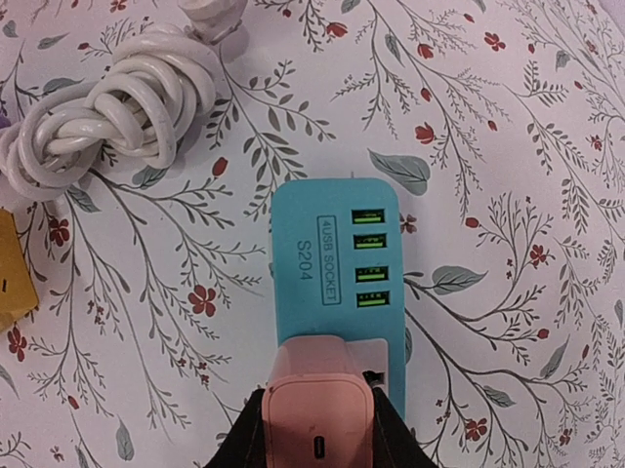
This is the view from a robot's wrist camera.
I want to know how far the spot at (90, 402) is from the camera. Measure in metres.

The spot at (90, 402) sits about 0.132 m away.

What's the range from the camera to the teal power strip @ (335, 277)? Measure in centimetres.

12.0 cm.

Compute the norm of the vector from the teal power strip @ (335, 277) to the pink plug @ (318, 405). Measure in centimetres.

Around 5.4 cm.

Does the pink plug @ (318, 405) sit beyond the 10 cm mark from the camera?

no

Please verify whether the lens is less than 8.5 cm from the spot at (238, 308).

no

